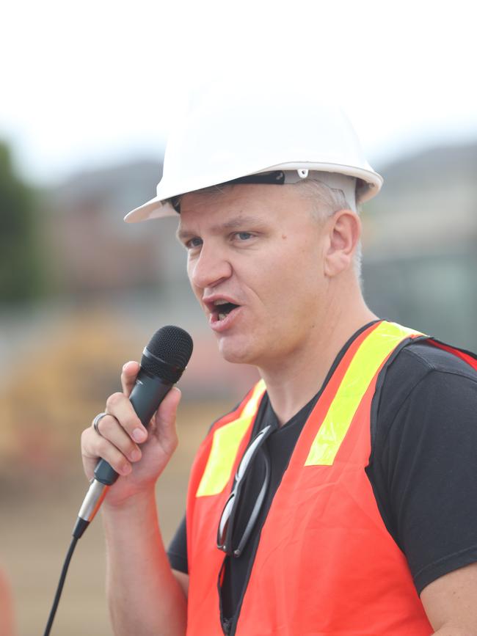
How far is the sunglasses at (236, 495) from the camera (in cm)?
454.7
